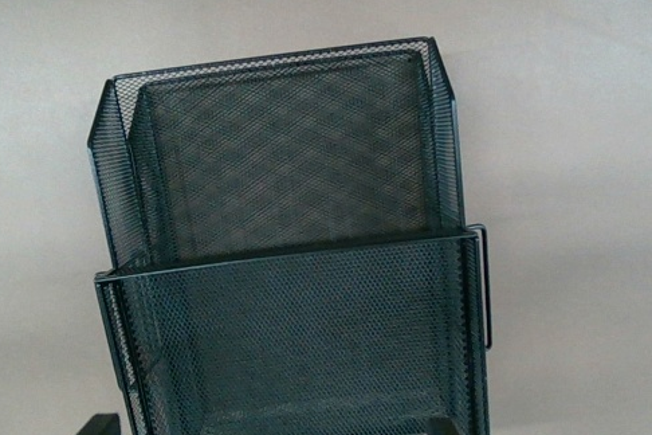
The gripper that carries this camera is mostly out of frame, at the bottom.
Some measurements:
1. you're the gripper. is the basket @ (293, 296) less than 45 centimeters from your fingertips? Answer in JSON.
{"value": true}
